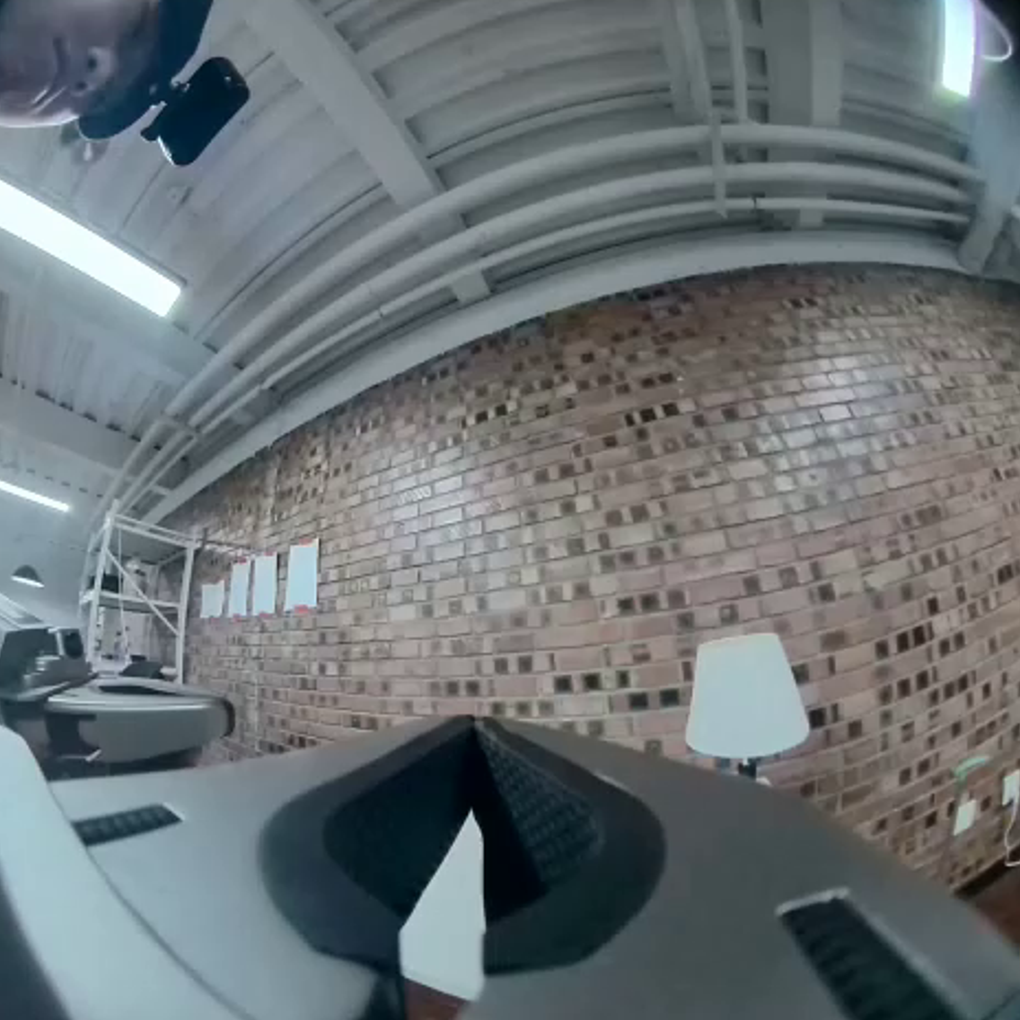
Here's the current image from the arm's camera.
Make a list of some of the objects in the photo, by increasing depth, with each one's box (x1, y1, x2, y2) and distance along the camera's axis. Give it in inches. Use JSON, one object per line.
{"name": "white table lamp", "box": [686, 633, 809, 776], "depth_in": 15.1}
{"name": "white paper sheet", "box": [284, 539, 319, 611], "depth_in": 52.3}
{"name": "white paper sheet", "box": [253, 554, 277, 616], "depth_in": 56.6}
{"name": "white paper sheet", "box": [229, 558, 251, 618], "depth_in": 60.3}
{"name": "white paper sheet", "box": [200, 580, 226, 618], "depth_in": 63.6}

